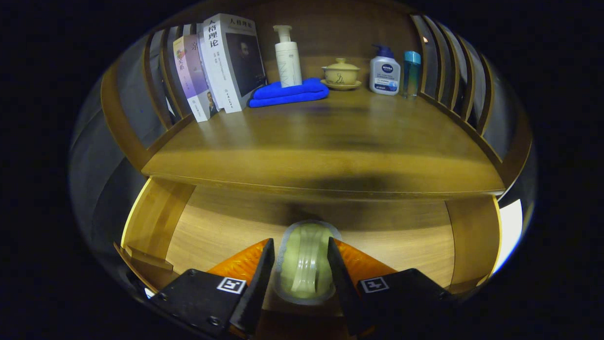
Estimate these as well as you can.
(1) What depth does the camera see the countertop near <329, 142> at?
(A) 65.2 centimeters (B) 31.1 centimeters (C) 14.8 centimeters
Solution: (C)
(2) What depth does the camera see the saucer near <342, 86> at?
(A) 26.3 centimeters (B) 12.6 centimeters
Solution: (A)
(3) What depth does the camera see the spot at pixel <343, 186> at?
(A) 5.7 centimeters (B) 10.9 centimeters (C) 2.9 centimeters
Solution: (B)
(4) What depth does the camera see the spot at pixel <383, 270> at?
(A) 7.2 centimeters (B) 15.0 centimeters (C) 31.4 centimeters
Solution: (A)
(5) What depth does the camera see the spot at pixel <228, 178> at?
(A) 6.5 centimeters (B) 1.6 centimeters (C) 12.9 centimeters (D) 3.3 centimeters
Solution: (C)
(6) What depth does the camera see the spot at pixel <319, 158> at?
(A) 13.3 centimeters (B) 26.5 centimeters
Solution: (A)
